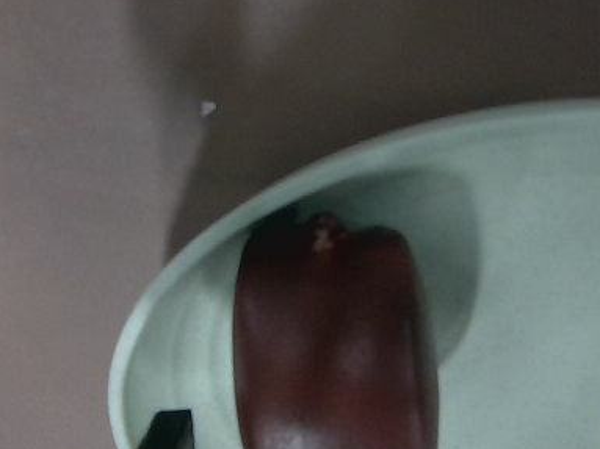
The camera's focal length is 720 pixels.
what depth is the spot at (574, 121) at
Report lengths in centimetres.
9.5
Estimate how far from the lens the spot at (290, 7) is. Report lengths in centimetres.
12.0
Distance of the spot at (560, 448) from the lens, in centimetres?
18.6
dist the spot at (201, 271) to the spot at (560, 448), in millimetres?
108
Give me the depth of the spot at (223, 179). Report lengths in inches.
5.8
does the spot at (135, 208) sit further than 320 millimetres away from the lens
No.
